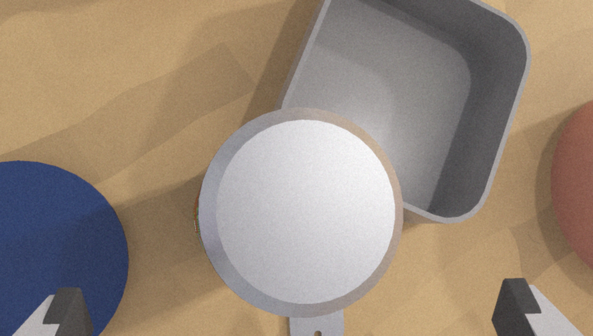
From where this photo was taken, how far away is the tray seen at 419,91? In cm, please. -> 28.2 cm.
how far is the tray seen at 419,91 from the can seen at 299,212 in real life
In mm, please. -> 174 mm.
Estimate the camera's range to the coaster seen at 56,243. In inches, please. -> 9.4 in.
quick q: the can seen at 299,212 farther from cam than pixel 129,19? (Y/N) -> N.
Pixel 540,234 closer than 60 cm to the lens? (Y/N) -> Y.
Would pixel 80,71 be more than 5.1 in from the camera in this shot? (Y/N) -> Y.
